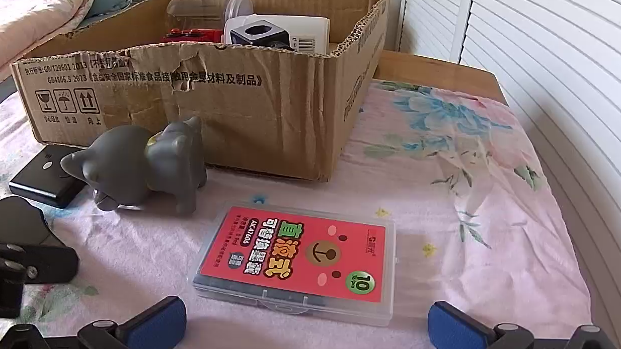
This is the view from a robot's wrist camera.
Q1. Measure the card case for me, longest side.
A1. 84 mm.

